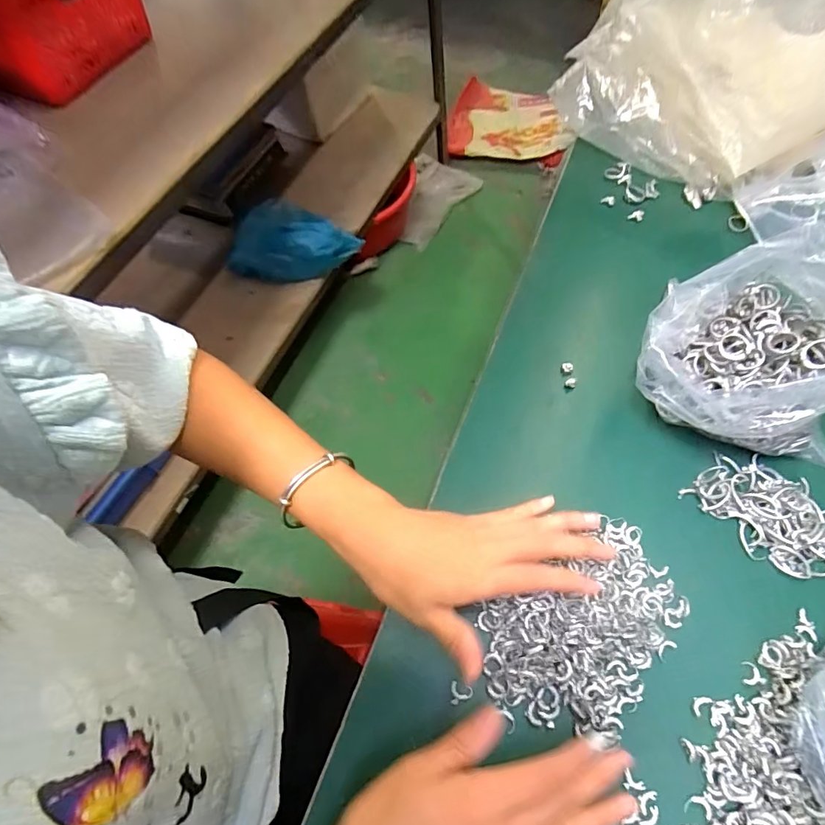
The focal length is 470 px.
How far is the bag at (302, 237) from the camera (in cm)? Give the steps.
Edge pixels: (230, 245), (361, 245)
Actual size ≈ 29.8 cm
Apparent size = 361 - 230 = 131 px
Distance = focal length · actual size / apparent size = 470 · 29.8 / 131 = 106.9 cm
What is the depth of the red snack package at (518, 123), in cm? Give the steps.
Edge pixels: (447, 123), (574, 136)
Actual size ≈ 42.3 cm
Apparent size = √((574 - 447)² + (136 - 123)²) = 128 px
Distance = focal length · actual size / apparent size = 470 · 42.3 / 128 = 155.3 cm
